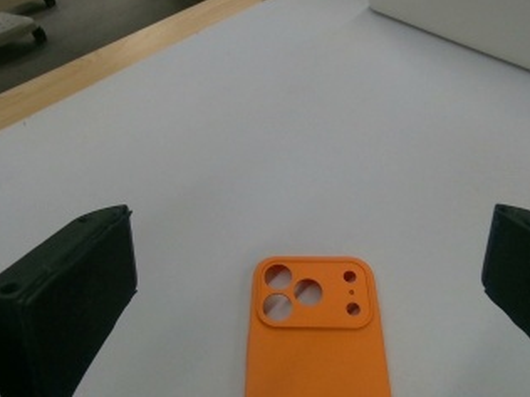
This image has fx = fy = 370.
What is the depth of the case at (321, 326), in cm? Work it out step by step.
True size ~ 7.4 cm
Edge pixels: (250, 326), (381, 326)
Size in the image = 381 - 250 = 131 px
Depth = focal length * true size / size in the image = 370 * 7.4 / 131 = 20.9 cm
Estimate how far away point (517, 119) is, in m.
0.315
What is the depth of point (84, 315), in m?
0.070
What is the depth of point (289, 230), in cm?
25.9
